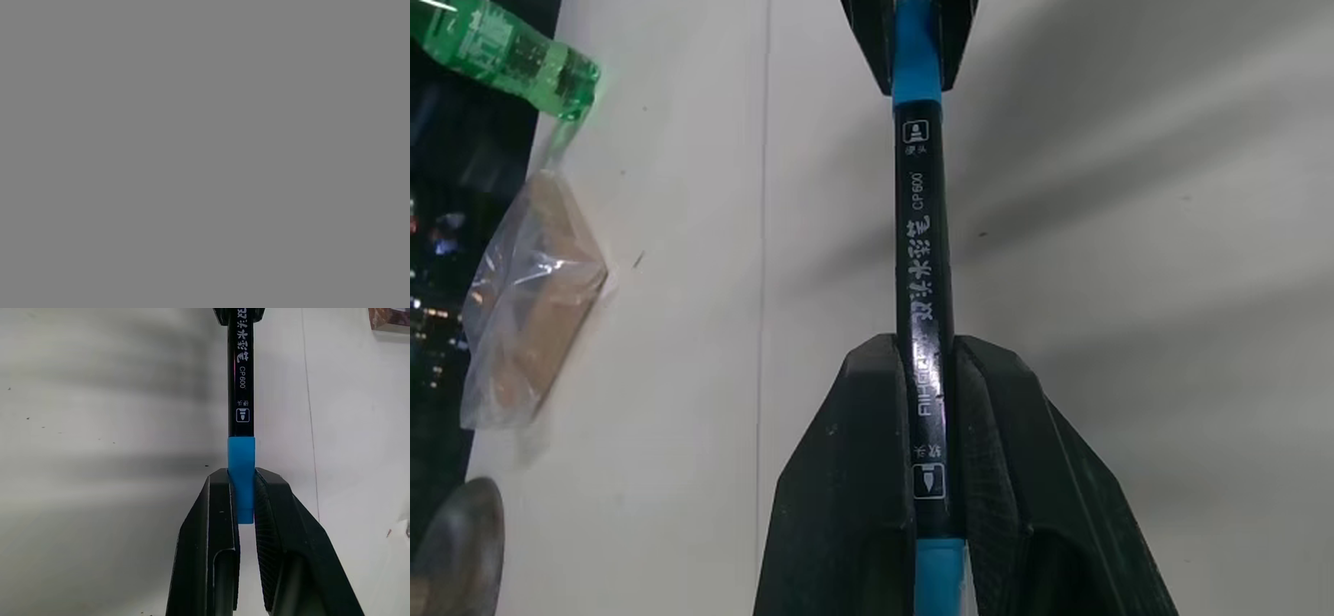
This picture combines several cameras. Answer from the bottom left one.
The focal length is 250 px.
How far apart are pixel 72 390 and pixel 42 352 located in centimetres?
2.2

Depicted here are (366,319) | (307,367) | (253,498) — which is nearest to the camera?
(253,498)

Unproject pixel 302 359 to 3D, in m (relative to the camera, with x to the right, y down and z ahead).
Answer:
(0.096, -0.098, 0.240)

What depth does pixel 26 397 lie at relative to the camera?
11.7 cm

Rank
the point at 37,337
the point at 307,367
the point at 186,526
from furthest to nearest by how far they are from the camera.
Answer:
the point at 307,367
the point at 37,337
the point at 186,526

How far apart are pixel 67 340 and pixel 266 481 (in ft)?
0.406

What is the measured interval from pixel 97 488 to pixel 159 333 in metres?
0.102

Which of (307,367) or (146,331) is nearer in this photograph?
(146,331)

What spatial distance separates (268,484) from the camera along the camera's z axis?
78mm

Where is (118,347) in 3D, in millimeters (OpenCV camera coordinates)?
(-47, -65, 144)

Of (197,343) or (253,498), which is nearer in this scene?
(253,498)

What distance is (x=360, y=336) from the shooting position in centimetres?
31.5

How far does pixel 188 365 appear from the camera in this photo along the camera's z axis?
165 mm

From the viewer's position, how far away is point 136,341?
0.150 m

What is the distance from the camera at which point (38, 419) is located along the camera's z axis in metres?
0.119

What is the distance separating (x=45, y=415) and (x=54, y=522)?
5.1cm

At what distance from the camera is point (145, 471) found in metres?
0.142

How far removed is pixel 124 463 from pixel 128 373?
0.052 m

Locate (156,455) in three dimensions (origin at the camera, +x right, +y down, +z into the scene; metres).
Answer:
(-0.026, -0.004, 0.147)

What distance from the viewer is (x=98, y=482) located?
0.425 feet

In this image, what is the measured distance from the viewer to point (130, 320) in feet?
0.488

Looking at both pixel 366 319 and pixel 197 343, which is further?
pixel 366 319

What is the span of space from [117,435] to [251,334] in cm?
8.4
